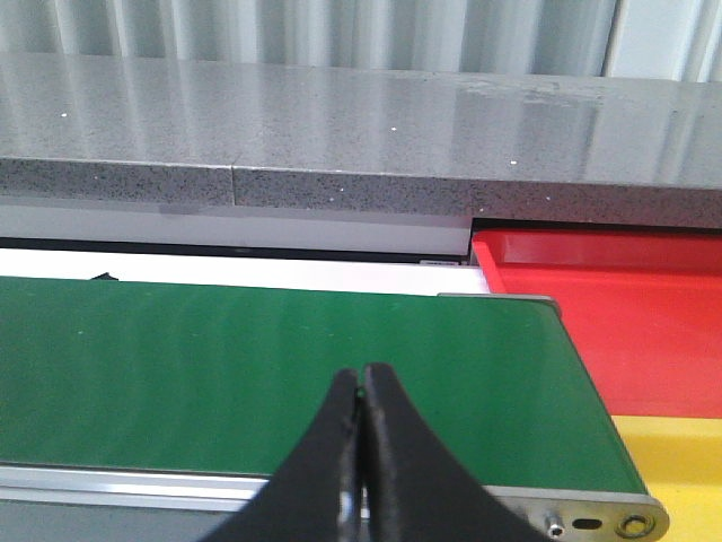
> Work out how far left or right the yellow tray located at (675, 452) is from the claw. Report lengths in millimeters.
174mm right to line up with the yellow tray located at (675, 452).
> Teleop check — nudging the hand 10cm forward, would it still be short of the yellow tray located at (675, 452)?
yes
